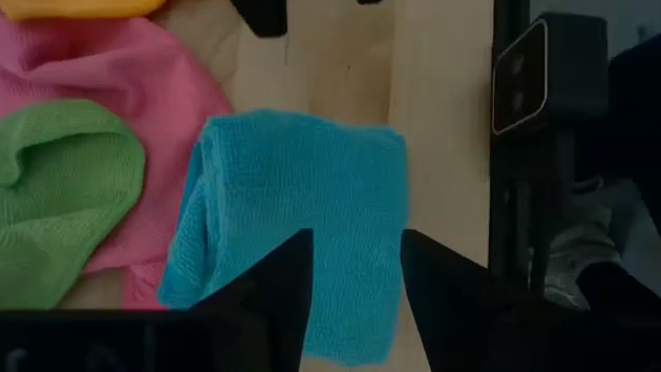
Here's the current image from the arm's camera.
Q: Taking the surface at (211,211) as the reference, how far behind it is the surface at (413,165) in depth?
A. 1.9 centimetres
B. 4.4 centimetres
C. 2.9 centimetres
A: B
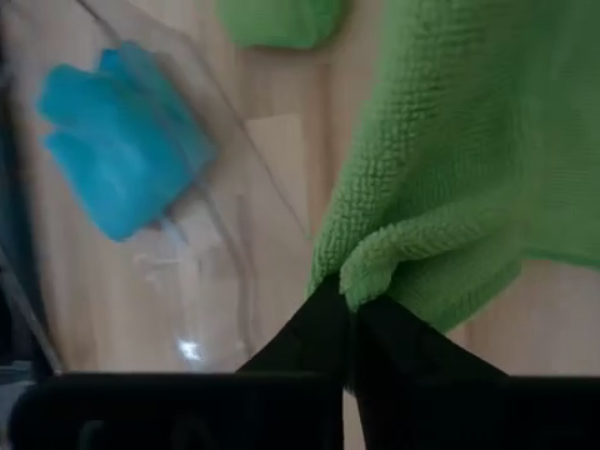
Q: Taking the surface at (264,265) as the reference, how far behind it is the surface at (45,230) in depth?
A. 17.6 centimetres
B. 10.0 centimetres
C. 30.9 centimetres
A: B
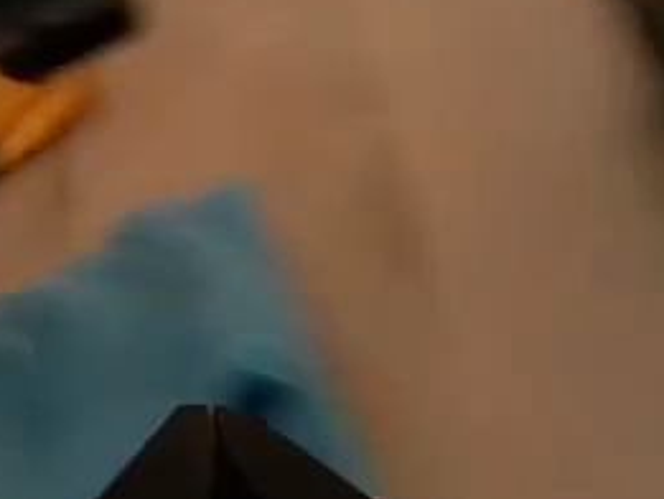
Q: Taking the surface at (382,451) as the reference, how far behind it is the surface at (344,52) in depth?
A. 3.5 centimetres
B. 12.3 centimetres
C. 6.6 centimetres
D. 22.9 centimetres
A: C
